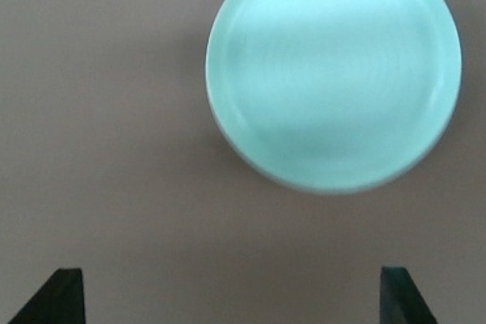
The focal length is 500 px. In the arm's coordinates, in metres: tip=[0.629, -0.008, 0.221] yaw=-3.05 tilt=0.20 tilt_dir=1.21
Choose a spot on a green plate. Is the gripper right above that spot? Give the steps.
Green plate: at (333, 57)
Spot straight below the gripper: (276, 92)
Gap right in the picture ≈ 0.044 m
Gap up in the picture ≈ 0.026 m
Picture right, in the arm's axes = (cos(yaw), sin(yaw)) = (cos(-3.05), sin(-3.05)) = (-0.996, -0.091)
Picture up, in the arm's axes = (-sin(yaw), cos(yaw)) = (0.091, -0.996)
Move = gap right · picture right + gap up · picture up = 0.044 · (-0.996, -0.091) + 0.026 · (0.091, -0.996) = (-0.041, -0.030) m
Goal = tip + move = (0.629, -0.008) + (-0.041, -0.030) = (0.588, -0.038) m
Distance to move = √((-0.041)² + (-0.030)²) = 0.051 m
Lined up (within 0.02 m)? 0.051 ≥ 0.02, so no
